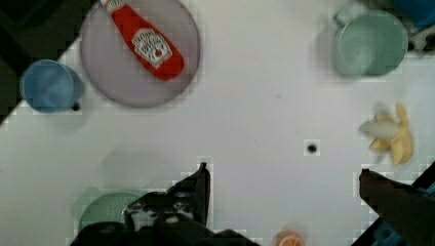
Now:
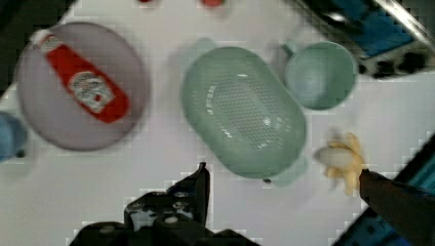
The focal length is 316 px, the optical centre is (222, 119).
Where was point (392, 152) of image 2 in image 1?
[330, 193]
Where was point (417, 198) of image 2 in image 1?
on the gripper
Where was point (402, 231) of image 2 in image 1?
on the gripper
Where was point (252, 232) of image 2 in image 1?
out of view
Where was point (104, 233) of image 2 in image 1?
on the gripper
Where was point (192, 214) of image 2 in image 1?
on the gripper
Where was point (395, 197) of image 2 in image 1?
on the gripper
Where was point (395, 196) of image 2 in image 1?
on the gripper
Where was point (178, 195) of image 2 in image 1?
on the gripper
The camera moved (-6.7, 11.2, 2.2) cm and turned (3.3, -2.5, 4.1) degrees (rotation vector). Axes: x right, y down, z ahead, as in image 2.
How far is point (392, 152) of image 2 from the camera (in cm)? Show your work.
Same point in image 1: (330, 193)
Lens distortion: small
Without the rotation = (330, 193) rotated by (-3.3, 2.5, -4.1) degrees = (353, 205)
Disparity in y = 205 - 152 = 53 px
Pixels from centre = 205 - 119 = 86 px
Depth = (focal length * move down - pixels from centre * move ahead) / disparity = (316 * 11.2 - 86 * 2.2) / 53 = (3539.2 - 189.2) / 53 = 3350 / 53 = 63.2 cm
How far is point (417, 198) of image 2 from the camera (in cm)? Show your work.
Same point in image 1: it moves with the camera, so can't triangulate
Depth by eye ~ 12.4 cm
